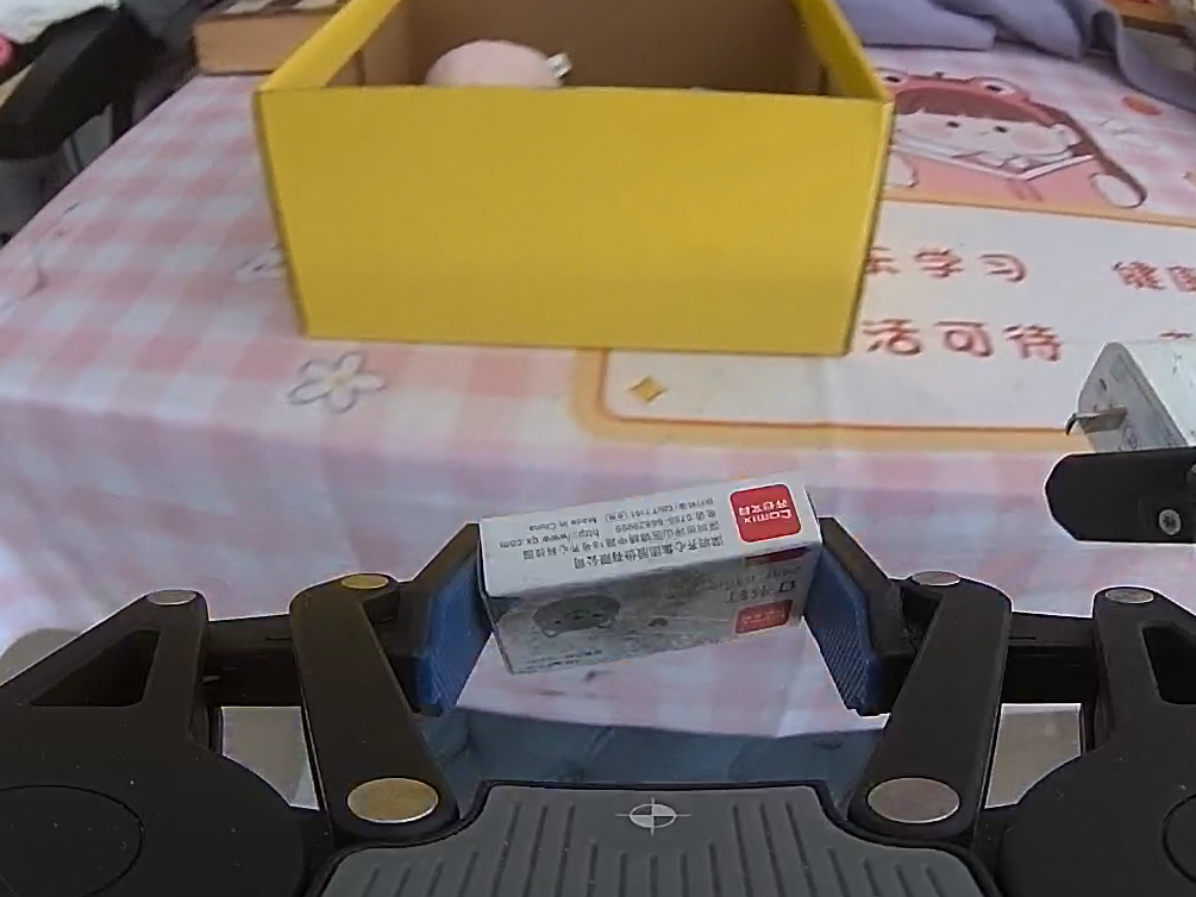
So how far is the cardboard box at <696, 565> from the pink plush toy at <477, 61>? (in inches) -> They're about 15.0 inches apart.
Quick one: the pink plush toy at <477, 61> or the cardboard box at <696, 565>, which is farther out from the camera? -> It would be the pink plush toy.
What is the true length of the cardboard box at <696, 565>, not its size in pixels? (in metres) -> I make the cardboard box at <696, 565> about 0.048 metres.
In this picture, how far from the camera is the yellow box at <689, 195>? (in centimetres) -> Estimated at 32.7 centimetres.
